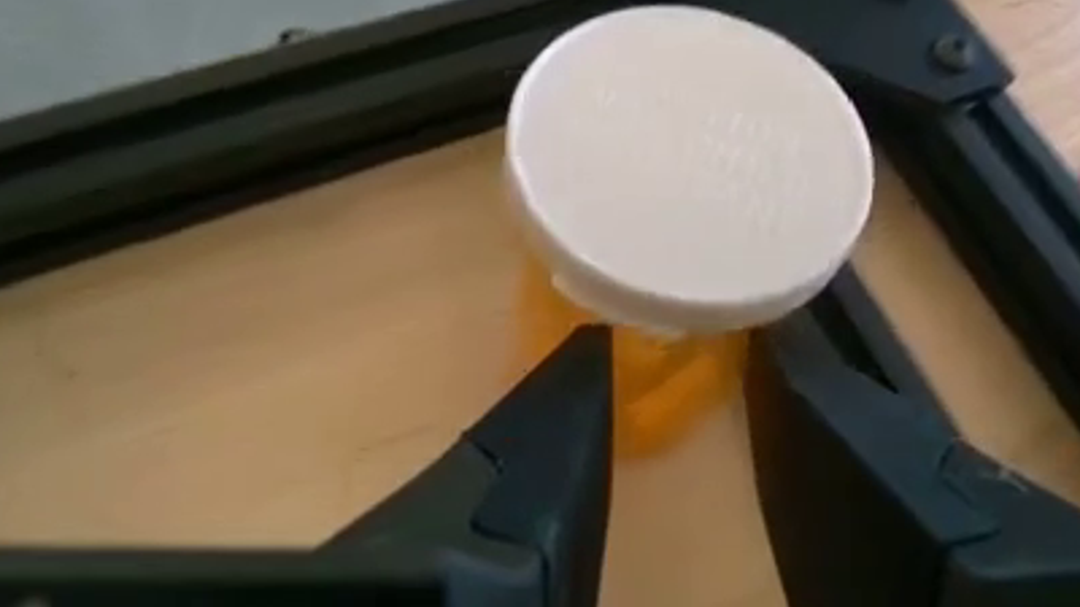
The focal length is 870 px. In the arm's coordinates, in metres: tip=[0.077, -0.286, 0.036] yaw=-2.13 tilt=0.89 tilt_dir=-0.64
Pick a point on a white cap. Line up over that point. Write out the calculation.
White cap: pixel (689, 165)
Where the gripper would land: (689, 352)
Error right in the image ≈ -0.002 m
Error up in the image ≈ 0.016 m
Image right, in the arm's axes = (cos(yaw), sin(yaw)) = (cos(-2.13), sin(-2.13)) = (-0.531, -0.848)
Image up, in the arm's axes = (-sin(yaw), cos(yaw)) = (0.848, -0.531)
Move = error right × image right + error up × image up = -0.002 × (-0.531, -0.848) + 0.016 × (0.848, -0.531) = (0.015, -0.007) m
Goal = tip + move = (0.077, -0.286) + (0.015, -0.007) = (0.092, -0.293) m
Length of the move = √(0.015² + (-0.007)²) = 0.017 m
Lined up before moving (within 0.02 m)? 0.017 < 0.02, so yes
